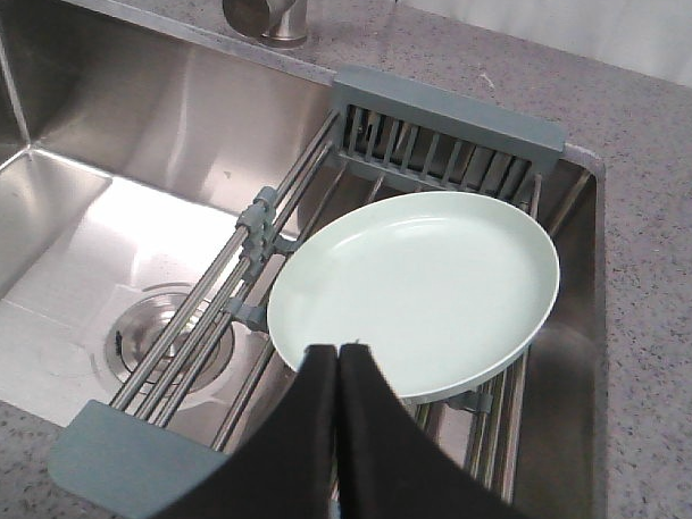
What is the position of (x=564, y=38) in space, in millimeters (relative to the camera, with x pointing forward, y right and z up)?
(573, 221, 225)

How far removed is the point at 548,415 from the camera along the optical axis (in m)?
0.309

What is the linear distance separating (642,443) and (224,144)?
43.3 cm

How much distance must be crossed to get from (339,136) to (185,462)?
0.326 m

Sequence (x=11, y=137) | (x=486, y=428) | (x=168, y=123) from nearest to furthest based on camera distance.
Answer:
1. (x=486, y=428)
2. (x=168, y=123)
3. (x=11, y=137)

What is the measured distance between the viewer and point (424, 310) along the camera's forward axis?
365mm

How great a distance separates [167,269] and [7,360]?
0.153m

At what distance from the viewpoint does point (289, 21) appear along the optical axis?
475 mm

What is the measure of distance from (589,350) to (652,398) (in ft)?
0.129

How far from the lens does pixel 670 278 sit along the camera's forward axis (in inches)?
14.36

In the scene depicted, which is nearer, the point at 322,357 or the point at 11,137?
the point at 322,357

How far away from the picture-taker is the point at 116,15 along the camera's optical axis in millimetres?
514

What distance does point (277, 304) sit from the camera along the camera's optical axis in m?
0.365

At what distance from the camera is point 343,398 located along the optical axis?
0.309ft

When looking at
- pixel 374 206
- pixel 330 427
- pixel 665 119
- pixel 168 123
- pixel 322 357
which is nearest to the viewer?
pixel 330 427

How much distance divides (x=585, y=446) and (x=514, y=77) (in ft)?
1.165

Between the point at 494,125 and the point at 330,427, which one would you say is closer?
the point at 330,427

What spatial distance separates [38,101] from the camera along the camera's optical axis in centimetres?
59.5

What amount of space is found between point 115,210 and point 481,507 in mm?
598

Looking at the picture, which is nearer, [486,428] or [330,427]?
[330,427]

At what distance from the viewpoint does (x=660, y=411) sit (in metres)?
0.290

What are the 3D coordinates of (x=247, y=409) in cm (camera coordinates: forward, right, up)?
(36.2, -6.2, -9.5)

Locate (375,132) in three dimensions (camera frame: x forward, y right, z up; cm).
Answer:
(48.8, 2.6, 11.1)
